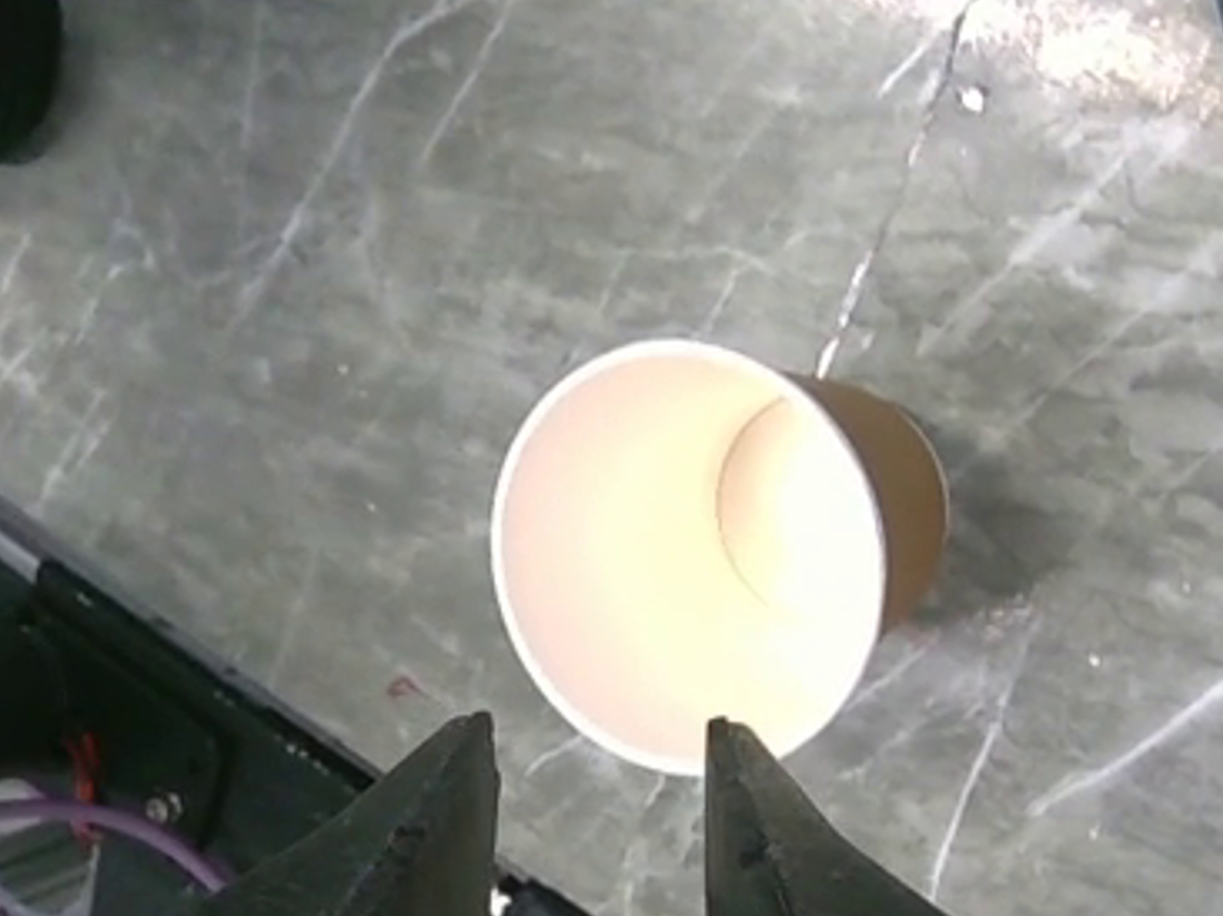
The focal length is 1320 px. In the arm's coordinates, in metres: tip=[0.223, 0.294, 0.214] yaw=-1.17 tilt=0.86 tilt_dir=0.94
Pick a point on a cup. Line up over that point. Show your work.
Cup: pixel (716, 523)
Spot straight below the gripper: (1052, 548)
Offset right in the picture ≈ -0.088 m
Offset up in the picture ≈ 0.002 m
Picture right, in the arm's axes = (cos(yaw), sin(yaw)) = (cos(-1.17), sin(-1.17)) = (0.390, -0.921)
Picture up, in the arm's axes = (-sin(yaw), cos(yaw)) = (0.921, 0.390)
Move = offset right · picture right + offset up · picture up = -0.088 · (0.390, -0.921) + 0.002 · (0.921, 0.390) = (-0.032, 0.082) m
Goal = tip + move = (0.223, 0.294) + (-0.032, 0.082) = (0.191, 0.376) m
Distance to move = √((-0.032)² + 0.082²) = 0.088 m
Lined up to begin with (within 0.02 m)? 0.088 ≥ 0.02, so no
